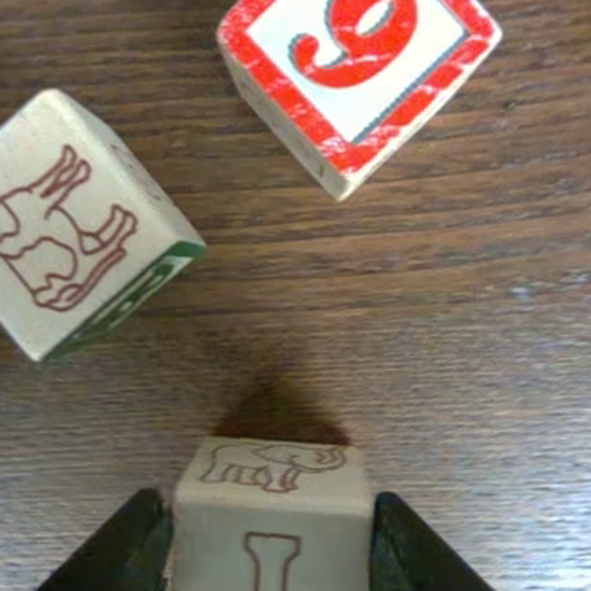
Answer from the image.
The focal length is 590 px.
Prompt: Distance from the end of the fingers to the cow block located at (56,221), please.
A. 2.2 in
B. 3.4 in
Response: A

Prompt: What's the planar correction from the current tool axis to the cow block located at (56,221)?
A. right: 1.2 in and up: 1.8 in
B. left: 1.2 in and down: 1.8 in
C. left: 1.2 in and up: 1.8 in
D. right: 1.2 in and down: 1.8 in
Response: C

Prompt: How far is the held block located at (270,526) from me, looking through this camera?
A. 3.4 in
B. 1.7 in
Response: A

